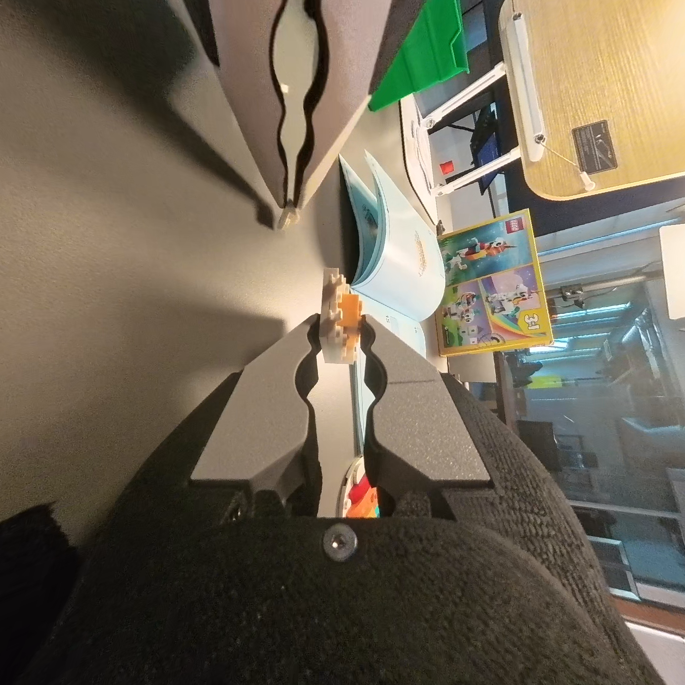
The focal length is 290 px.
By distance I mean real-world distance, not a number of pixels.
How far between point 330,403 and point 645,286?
586.1cm

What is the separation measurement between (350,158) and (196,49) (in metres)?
0.155

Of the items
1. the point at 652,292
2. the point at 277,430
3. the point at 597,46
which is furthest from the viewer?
the point at 652,292

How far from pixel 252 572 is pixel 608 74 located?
638 mm

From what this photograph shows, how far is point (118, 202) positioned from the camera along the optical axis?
0.327ft

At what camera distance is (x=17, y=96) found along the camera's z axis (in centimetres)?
8.2

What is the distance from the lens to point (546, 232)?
6.427ft

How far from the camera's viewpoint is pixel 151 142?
112 millimetres

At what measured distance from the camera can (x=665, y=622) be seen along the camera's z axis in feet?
10.252

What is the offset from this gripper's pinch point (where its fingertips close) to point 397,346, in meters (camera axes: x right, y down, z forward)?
(0.021, 0.015, -0.045)

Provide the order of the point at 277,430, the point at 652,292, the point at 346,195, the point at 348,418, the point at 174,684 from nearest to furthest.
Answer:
the point at 174,684 → the point at 277,430 → the point at 348,418 → the point at 346,195 → the point at 652,292

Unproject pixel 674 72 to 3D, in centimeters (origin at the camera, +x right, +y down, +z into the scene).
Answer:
(41.9, -34.0, 36.3)

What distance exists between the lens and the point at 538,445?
269.8 centimetres

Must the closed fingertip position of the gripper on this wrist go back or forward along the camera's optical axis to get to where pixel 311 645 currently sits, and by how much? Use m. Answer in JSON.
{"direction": "back", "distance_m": 0.114}

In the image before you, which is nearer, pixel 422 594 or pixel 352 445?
pixel 422 594

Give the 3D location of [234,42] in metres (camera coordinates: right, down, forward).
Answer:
(-0.038, -0.105, 0.101)

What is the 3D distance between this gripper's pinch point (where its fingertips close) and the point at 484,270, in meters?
0.350

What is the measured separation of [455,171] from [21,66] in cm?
346.8

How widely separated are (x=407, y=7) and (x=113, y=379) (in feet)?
0.533

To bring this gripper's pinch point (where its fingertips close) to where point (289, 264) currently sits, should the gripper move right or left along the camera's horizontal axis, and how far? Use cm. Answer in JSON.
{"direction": "left", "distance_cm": 3.1}

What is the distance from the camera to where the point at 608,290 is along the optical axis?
4494mm

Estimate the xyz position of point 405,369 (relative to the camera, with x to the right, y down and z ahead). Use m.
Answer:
(0.021, 0.009, 0.097)

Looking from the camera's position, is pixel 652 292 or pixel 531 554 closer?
pixel 531 554

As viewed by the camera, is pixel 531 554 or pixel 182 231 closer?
pixel 531 554

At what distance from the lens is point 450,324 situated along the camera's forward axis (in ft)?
1.429

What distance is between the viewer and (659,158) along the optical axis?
36.0cm

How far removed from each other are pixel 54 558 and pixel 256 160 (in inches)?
6.27
